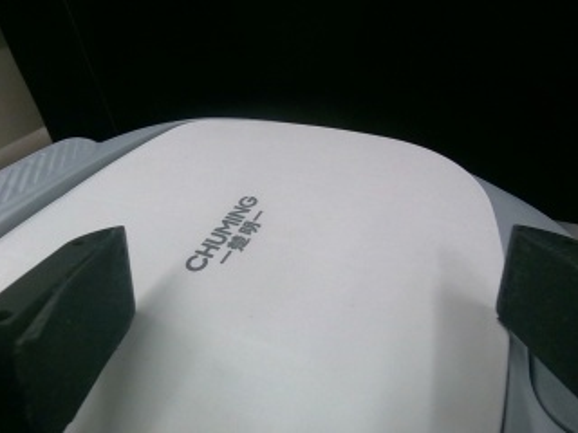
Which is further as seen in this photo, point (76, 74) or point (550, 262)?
point (76, 74)

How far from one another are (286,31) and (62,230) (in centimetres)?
112.1

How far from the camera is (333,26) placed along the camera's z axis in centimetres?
104.2

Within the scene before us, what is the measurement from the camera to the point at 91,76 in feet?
4.654

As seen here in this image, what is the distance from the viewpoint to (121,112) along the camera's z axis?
155.3 centimetres

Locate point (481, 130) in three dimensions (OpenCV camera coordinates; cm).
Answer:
(48.2, -21.6, 99.9)

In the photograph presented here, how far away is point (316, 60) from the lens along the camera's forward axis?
1116mm

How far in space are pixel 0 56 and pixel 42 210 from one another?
1.734 m

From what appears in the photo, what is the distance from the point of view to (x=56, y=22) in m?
1.253

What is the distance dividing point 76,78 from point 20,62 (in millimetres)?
191

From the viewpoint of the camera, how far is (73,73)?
1.359 meters

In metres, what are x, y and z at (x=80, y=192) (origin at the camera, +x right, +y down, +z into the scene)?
(-0.083, -0.010, 0.152)

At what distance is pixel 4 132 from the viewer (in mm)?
1525

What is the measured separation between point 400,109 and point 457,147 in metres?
0.183

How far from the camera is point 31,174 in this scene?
15.1cm

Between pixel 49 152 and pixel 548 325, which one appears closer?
pixel 548 325

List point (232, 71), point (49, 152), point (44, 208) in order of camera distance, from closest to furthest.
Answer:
point (44, 208)
point (49, 152)
point (232, 71)
